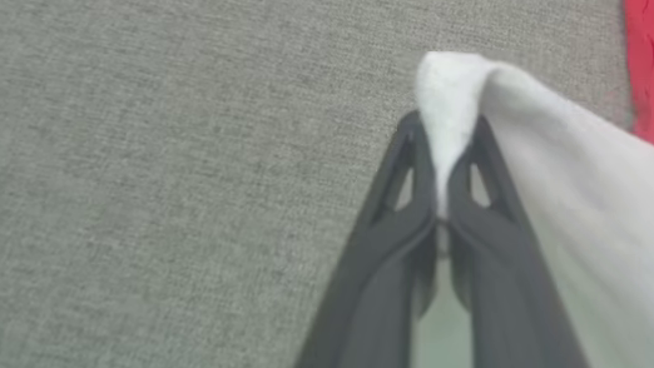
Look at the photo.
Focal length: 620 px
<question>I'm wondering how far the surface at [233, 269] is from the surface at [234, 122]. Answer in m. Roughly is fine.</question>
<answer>about 0.04 metres</answer>
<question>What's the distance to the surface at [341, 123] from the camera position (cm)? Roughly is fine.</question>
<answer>about 19 centimetres</answer>
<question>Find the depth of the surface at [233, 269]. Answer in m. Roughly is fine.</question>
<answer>about 0.18 metres</answer>
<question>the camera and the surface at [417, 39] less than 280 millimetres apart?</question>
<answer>yes</answer>
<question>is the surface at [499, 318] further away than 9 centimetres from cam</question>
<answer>no</answer>
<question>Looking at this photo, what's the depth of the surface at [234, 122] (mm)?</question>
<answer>about 193 millimetres</answer>
